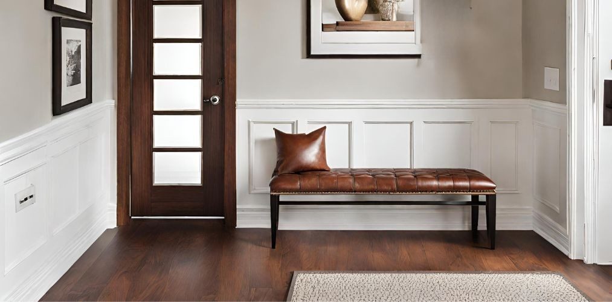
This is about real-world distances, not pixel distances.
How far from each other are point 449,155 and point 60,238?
2.72 m

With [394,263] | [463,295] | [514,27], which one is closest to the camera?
[463,295]

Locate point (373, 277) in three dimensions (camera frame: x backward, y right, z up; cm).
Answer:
(-353, 38, -71)

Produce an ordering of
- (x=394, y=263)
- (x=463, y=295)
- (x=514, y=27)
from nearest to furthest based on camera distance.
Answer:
1. (x=463, y=295)
2. (x=394, y=263)
3. (x=514, y=27)

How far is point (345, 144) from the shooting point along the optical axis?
4652mm

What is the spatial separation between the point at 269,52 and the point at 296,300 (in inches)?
80.5

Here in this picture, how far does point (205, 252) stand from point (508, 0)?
2770 millimetres

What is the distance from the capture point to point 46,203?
3430 millimetres

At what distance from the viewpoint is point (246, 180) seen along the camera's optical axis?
4.68m

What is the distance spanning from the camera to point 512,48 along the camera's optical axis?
456cm

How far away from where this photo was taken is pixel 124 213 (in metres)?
4.78

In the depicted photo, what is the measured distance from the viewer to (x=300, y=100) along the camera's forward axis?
15.1ft

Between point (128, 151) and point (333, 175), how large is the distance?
65.1 inches

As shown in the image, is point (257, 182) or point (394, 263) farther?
point (257, 182)

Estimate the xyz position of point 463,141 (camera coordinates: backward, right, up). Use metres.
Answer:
(-4.63, 1.16, 0.07)

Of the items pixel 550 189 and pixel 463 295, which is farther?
pixel 550 189

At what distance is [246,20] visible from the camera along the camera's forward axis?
4.55 metres

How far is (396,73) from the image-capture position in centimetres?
459

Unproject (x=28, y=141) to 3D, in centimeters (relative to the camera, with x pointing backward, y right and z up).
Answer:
(-316, -139, 5)

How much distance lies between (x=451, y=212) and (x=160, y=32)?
8.41 feet

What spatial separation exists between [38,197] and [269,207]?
1.78m

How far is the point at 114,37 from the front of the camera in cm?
468

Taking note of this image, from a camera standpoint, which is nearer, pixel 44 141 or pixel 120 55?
pixel 44 141
